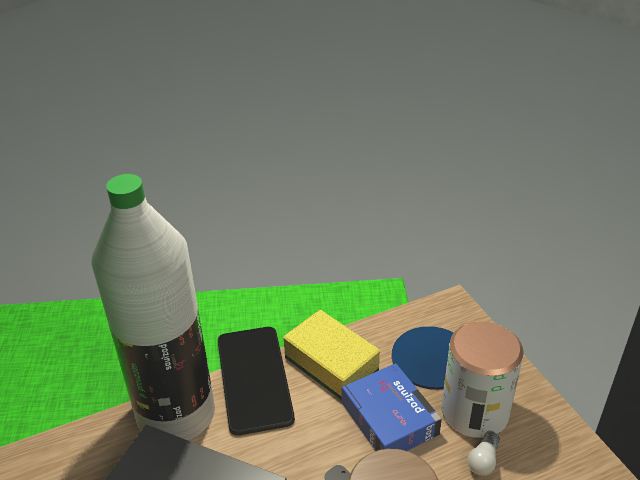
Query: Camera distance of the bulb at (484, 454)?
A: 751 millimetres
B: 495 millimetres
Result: A: 751 millimetres
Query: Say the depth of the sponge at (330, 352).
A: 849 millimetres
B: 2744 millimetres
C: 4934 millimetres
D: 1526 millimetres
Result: A: 849 millimetres
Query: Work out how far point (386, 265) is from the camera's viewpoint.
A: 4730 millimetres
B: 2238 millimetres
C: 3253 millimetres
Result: B: 2238 millimetres
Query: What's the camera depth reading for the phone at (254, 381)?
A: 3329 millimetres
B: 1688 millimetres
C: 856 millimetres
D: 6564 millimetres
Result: C: 856 millimetres
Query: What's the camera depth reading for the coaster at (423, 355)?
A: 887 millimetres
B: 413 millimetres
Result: A: 887 millimetres
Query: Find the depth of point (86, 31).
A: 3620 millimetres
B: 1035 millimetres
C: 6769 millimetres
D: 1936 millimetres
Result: A: 3620 millimetres
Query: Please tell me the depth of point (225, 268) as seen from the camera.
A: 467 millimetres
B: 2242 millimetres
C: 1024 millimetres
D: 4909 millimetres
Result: B: 2242 millimetres
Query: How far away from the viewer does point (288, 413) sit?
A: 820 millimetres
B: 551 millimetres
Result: A: 820 millimetres
